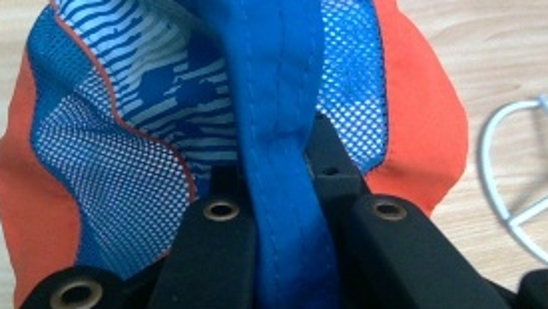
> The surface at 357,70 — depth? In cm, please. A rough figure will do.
12 cm
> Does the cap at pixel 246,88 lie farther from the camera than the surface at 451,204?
nope
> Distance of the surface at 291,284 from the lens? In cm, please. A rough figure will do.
8 cm
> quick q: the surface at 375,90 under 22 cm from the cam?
yep
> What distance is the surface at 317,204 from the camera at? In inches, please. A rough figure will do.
3 in
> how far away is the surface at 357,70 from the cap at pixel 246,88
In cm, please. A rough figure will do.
5 cm
